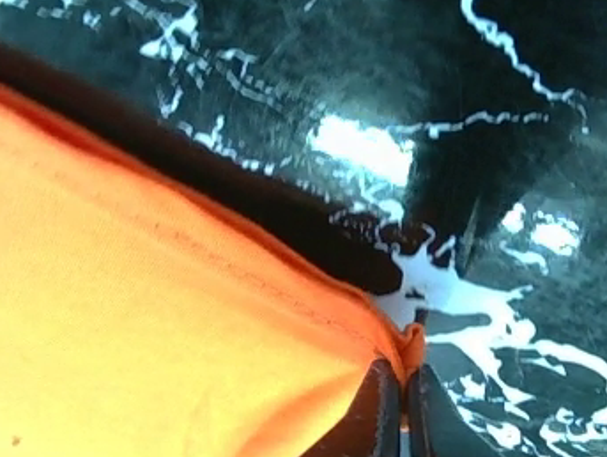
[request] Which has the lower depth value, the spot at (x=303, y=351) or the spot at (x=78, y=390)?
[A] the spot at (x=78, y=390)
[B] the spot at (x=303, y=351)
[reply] B
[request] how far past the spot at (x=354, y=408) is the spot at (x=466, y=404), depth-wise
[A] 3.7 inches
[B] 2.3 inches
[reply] B
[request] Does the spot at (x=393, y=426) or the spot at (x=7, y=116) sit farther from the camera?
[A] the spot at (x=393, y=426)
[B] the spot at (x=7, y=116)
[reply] B
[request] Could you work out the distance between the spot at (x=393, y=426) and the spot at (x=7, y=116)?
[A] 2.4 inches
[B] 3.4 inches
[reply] B
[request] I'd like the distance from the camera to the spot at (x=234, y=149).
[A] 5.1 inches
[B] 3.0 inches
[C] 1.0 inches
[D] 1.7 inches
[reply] A
